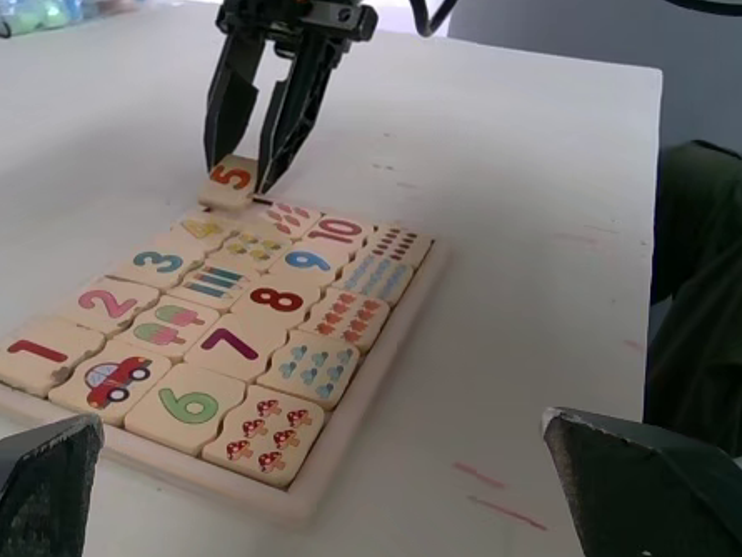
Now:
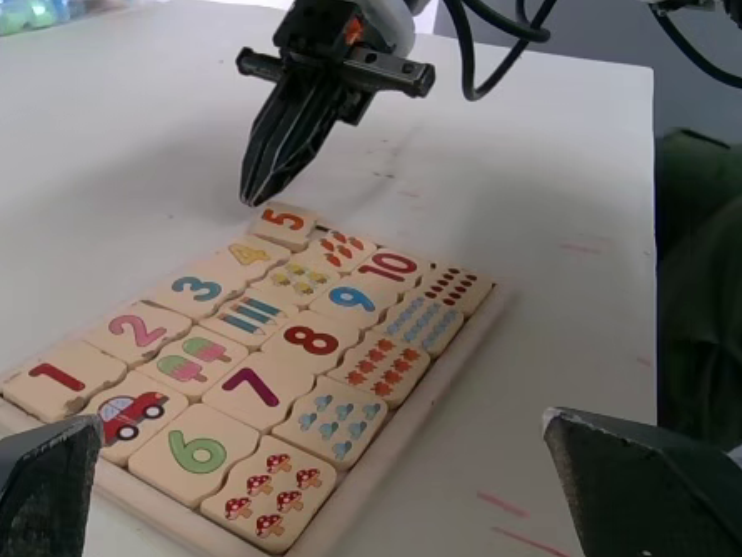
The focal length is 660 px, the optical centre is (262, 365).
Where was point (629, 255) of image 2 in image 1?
[622, 245]
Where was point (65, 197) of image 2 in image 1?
[64, 184]
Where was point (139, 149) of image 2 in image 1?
[140, 140]
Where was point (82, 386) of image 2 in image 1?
[64, 357]
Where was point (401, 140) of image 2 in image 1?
[400, 135]
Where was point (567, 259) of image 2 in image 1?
[559, 247]
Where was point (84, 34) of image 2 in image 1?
[94, 34]
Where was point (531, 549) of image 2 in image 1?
[500, 516]
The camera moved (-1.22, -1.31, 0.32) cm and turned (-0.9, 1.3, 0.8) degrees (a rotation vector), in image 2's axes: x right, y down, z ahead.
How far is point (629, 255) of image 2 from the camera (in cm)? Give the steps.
Same point in image 1: (622, 245)
Lens distortion: small
Without the rotation = (622, 245) rotated by (0.9, -1.3, -0.8) degrees = (602, 231)
Parallax in x = 602 − 629 = -27 px
Pixels from centre = 602 − 262 = 340 px
Depth = (focal length × move right − pixels from centre × move ahead) ÷ parallax = (660 × (-1.22) − 340 × 0.32) ÷ (-27) = (-805.2 − 108.8) ÷ (-27) = -914 ÷ (-27) = 33.9 cm
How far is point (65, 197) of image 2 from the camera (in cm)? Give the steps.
Same point in image 1: (64, 184)
Lens distortion: small
Without the rotation = (64, 184) rotated by (0.9, -1.3, -0.8) degrees = (44, 174)
Parallax in y = 174 − 197 = -23 px
Pixels from centre = 174 − 365 = -191 px
Depth = (focal length × move down − pixels from centre × move ahead) ÷ parallax = (660 × (-1.31) − (-191) × 0.32) ÷ (-23) = (-864.6 − (-61.12)) ÷ (-23) = -803.48 ÷ (-23) = 34.9 cm
